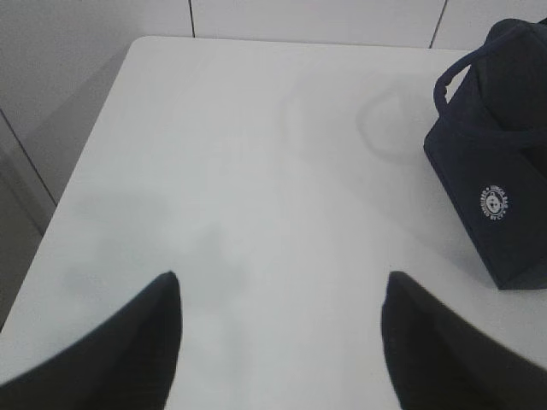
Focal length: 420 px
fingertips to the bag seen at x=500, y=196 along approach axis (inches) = 8.7
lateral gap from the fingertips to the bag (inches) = 7.0 right
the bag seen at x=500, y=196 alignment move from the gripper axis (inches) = 7.0 right / 2.0 down
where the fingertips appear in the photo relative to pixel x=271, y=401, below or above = above
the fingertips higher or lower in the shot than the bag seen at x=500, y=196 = lower
